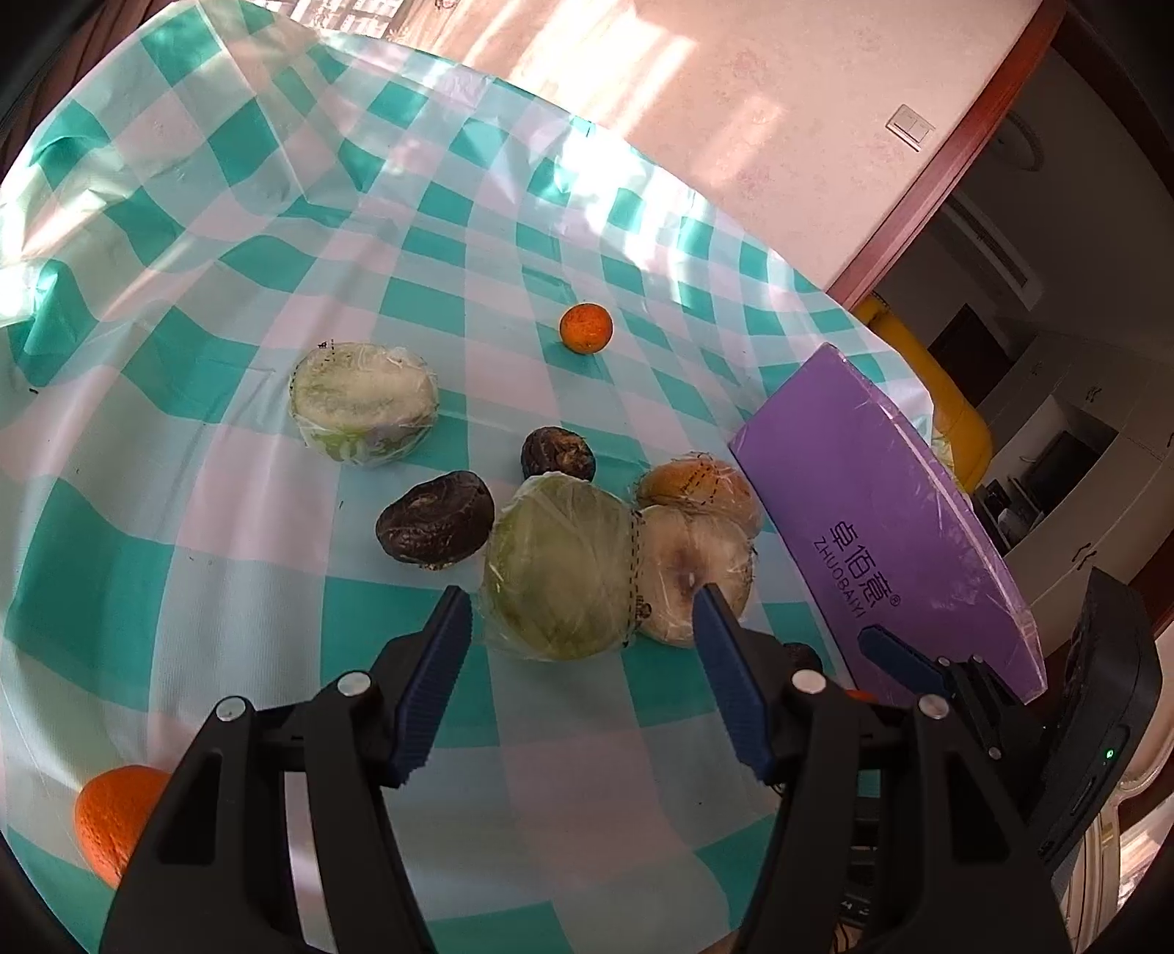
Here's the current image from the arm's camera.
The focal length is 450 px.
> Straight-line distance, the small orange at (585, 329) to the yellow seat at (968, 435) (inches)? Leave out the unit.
64
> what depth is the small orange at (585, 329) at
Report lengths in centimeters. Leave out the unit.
30
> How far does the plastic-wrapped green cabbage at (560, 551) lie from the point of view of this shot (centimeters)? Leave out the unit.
14
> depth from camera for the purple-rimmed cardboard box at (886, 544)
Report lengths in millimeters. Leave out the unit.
236
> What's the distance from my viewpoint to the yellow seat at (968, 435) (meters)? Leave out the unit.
1.18
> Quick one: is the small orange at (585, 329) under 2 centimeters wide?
no
